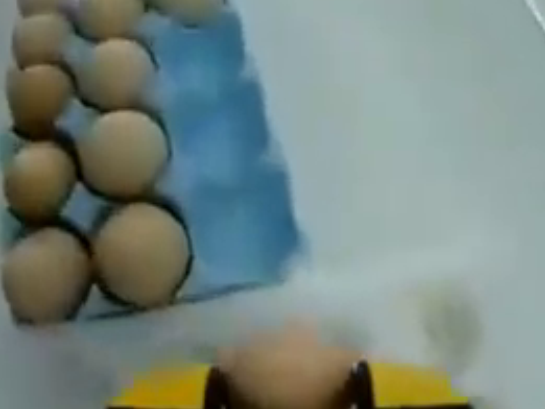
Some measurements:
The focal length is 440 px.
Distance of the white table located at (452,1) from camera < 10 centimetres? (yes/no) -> no
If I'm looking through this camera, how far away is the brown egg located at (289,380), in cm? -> Close to 10.1 centimetres.
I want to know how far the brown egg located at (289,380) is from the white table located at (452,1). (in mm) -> I'd say 276 millimetres.
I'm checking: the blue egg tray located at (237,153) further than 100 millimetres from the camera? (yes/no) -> yes
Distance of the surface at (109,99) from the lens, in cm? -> Somewhere near 19.6 centimetres.
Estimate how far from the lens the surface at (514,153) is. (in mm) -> Its depth is about 223 millimetres.
